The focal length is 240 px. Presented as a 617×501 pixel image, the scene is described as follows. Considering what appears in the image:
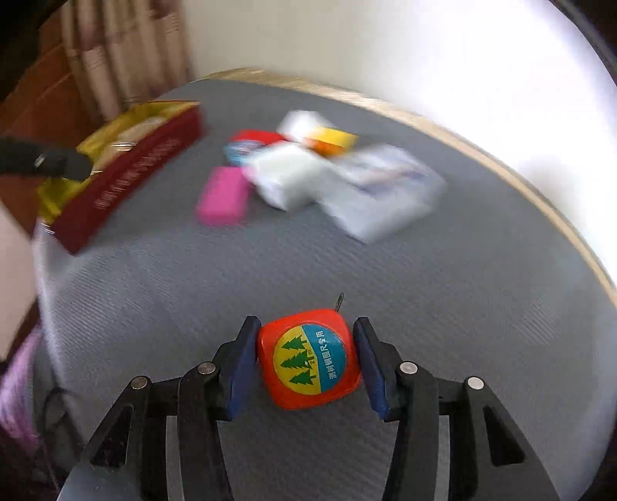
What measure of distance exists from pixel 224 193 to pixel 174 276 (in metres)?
0.08

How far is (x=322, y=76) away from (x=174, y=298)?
1.697ft

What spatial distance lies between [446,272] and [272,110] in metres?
0.33

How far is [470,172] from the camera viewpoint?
0.23 meters

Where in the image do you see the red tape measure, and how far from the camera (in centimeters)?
(307, 358), 9.5 centimeters

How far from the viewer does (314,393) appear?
0.09 metres

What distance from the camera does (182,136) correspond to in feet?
0.79

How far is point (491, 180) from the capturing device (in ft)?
0.75

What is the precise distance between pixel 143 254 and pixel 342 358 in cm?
17.6

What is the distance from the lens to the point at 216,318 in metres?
0.14

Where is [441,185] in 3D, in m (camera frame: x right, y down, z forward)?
(0.143, -0.083, 0.212)

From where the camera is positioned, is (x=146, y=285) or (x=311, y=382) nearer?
(x=311, y=382)

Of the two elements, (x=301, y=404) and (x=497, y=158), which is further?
(x=497, y=158)

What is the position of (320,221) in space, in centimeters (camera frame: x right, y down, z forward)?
(1.1, -3.3, 18.3)

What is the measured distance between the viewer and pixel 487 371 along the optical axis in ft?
0.40

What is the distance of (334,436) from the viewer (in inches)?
4.28

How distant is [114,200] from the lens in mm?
193

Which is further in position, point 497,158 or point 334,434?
point 497,158
